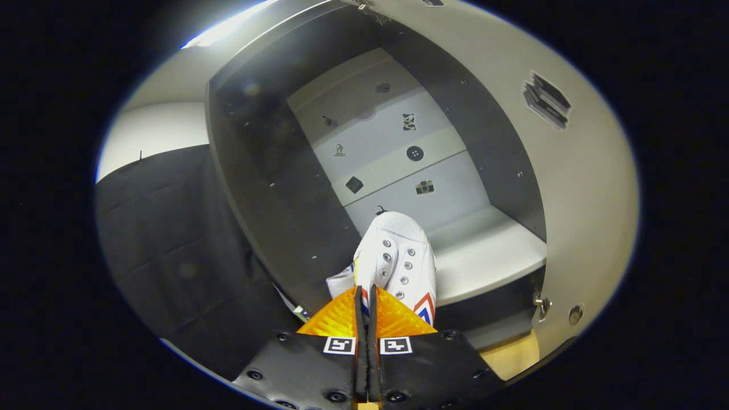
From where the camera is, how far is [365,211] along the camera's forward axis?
470 mm

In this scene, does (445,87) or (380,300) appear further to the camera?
(445,87)

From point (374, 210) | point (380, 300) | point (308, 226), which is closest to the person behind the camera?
point (380, 300)

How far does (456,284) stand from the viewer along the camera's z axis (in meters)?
0.211

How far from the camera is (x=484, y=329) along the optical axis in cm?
24.7

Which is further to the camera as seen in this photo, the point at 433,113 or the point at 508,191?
the point at 433,113

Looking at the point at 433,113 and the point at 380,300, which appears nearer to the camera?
the point at 380,300

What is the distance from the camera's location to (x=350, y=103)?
0.402m

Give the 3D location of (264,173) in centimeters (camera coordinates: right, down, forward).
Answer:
(-17.5, -7.4, 27.2)

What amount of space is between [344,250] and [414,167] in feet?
0.866

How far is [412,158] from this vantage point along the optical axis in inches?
15.89

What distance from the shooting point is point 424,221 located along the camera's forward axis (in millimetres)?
437

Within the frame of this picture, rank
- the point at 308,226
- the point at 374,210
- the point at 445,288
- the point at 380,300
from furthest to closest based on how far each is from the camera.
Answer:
the point at 374,210
the point at 308,226
the point at 445,288
the point at 380,300

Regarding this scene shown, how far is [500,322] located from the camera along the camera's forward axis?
0.237m

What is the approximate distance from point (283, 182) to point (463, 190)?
0.383 meters

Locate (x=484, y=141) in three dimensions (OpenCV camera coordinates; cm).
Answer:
(18.3, -12.9, 23.4)

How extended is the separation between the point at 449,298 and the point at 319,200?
1.055ft

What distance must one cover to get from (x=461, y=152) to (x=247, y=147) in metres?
0.436

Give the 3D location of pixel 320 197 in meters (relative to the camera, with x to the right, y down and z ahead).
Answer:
(-0.107, -0.037, 0.396)

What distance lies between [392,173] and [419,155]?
0.263 ft

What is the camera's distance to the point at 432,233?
0.422 meters

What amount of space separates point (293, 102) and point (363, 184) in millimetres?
370

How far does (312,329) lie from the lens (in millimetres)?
78
